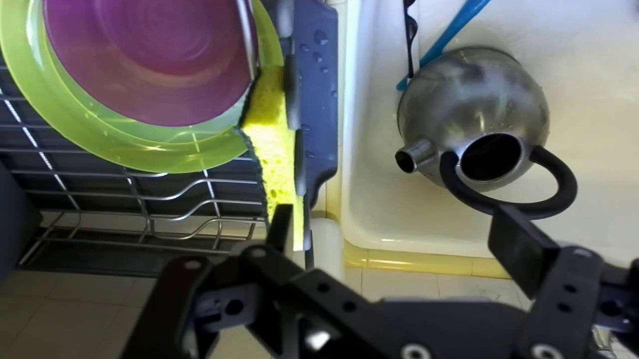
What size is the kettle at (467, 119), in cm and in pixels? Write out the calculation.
Actual span ≈ 22.9 cm
Endpoints: (407, 87), (574, 175)
Span in the image = √((574 - 407)² + (175 - 87)²) = 189 px
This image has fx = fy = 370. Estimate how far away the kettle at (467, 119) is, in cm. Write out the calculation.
Depth = focal length · actual span / span in the image = 370 · 22.9 / 189 = 44.8 cm
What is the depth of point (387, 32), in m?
0.479
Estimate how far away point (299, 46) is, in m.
0.317
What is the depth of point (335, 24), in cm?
31.0
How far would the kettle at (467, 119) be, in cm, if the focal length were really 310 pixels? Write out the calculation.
Depth = focal length · actual span / span in the image = 310 · 22.9 / 189 = 37.6 cm
